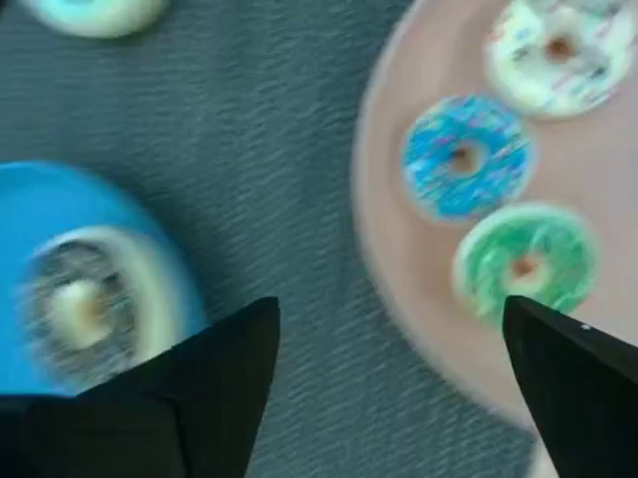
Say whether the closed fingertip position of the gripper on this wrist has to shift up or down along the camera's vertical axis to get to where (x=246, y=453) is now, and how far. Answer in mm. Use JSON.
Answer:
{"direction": "down", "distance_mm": 22}

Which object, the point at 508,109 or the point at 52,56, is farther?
the point at 52,56

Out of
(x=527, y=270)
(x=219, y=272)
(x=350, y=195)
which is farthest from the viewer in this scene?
(x=219, y=272)

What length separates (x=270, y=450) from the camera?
19.0 cm

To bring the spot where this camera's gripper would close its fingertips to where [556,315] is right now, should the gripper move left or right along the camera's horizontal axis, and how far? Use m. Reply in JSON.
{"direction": "right", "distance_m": 0.031}

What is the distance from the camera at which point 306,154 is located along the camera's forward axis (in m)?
0.17

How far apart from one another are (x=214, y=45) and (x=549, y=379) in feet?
0.58

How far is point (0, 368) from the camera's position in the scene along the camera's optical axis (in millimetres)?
232

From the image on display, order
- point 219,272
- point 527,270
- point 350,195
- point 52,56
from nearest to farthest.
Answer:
point 527,270
point 350,195
point 219,272
point 52,56

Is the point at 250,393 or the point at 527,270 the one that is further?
the point at 527,270

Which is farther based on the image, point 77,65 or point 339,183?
point 77,65

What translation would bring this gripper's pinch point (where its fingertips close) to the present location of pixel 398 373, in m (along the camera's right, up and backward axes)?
(0.012, -0.033, -0.061)

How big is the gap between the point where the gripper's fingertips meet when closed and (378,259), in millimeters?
36

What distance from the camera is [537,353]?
0.09 m

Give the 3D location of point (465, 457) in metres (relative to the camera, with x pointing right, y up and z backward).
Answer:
(0.058, -0.086, -0.163)

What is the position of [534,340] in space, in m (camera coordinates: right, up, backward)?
(0.045, -0.021, -0.086)

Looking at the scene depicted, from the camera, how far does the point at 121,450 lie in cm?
4.8

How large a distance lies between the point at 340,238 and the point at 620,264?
10.0 cm

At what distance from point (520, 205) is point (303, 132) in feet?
0.29

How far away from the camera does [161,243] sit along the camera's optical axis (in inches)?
7.59

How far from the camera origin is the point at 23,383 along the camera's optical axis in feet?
0.75

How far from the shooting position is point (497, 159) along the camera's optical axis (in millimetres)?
132

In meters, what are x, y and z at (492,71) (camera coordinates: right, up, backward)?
(0.057, 0.055, -0.137)

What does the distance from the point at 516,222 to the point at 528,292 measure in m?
0.02

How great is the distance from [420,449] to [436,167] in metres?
0.11

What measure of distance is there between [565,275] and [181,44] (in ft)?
0.58

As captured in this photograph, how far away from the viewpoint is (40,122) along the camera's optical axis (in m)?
0.22
